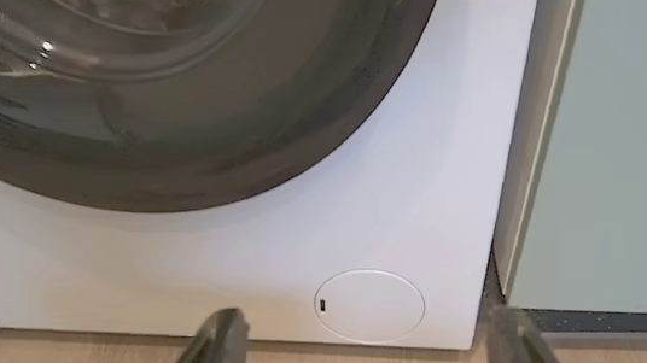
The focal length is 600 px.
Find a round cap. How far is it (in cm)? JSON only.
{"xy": [371, 305], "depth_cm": 61.1}
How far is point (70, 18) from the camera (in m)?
0.446
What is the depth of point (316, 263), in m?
0.573
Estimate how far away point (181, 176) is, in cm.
46.8
